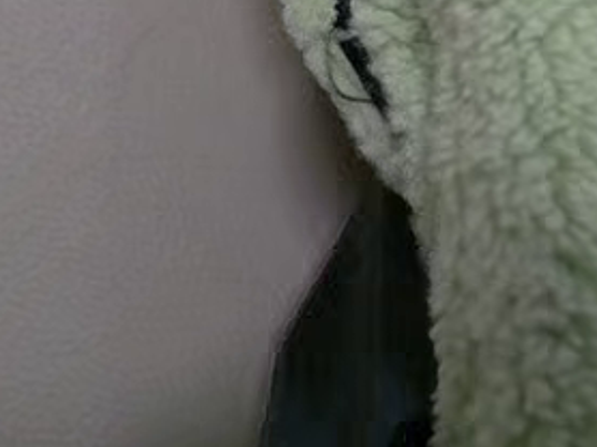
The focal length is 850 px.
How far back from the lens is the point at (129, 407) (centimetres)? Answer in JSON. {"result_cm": 8.3}
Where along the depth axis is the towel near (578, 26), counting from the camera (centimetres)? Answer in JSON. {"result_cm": 5.5}
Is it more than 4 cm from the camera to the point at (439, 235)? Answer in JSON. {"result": true}
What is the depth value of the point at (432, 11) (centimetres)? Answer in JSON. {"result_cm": 6.0}
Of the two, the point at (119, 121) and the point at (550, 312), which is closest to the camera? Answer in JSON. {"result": "point at (550, 312)"}
